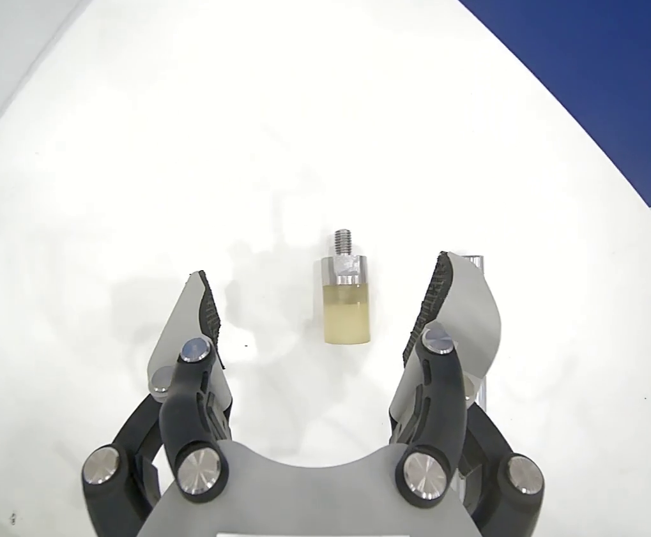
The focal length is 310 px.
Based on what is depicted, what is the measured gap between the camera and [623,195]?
182mm

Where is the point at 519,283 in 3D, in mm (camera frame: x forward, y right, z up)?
(183, 116, -10)

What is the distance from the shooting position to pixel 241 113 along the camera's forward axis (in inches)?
6.30

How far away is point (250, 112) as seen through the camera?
0.160 metres

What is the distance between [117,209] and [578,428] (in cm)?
31.8

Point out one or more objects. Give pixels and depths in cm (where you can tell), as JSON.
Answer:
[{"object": "table", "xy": [124, 159], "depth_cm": 15.9}, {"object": "threaded bumper", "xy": [347, 307]}]

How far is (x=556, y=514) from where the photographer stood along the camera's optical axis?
0.203m

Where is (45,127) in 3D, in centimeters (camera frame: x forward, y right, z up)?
(15.4, -15.1, 7.6)

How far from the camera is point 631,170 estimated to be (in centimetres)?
18.4

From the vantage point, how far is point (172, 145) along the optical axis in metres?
0.160

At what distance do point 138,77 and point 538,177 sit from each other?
0.232m

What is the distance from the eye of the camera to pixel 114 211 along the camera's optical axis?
162 millimetres

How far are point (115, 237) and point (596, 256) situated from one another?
0.940 ft

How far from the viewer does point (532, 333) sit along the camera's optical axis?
18.7cm

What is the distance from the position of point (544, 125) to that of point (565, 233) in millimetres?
67
